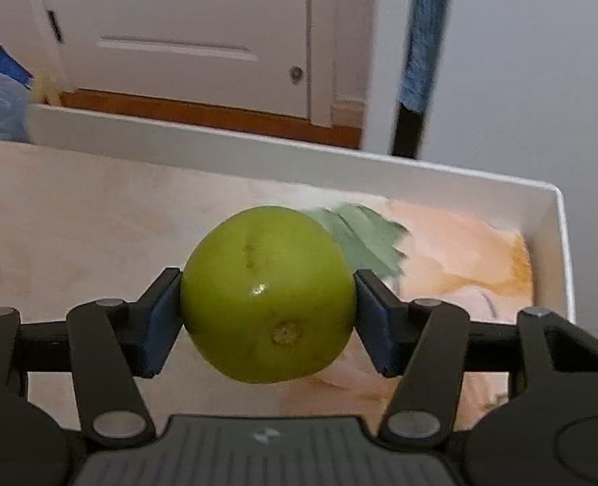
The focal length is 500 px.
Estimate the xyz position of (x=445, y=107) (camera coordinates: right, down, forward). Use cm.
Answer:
(8.3, -7.3, 26.5)

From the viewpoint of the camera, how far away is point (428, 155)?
30.0 cm

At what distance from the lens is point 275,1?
104.9 cm

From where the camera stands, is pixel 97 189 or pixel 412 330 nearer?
pixel 412 330

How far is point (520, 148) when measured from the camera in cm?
27.5

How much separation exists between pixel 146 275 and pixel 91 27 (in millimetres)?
1267

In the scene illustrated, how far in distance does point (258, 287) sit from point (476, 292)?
121mm

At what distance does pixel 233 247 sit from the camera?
0.398 feet

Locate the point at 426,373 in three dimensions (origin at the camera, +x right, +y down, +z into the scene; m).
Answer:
(0.020, 0.021, 0.076)

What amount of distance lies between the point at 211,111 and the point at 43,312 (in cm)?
123.4

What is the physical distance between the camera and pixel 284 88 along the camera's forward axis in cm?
126.2

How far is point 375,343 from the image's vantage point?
112mm

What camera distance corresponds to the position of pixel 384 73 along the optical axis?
0.840 ft

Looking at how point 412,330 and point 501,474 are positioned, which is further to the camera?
point 412,330

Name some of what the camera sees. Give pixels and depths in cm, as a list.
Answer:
- round green apple-like fruit (268, 293): 11.5 cm

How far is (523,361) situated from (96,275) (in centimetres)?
18.9

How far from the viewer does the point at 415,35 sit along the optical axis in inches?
9.39

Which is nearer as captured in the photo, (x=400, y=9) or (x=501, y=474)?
(x=501, y=474)
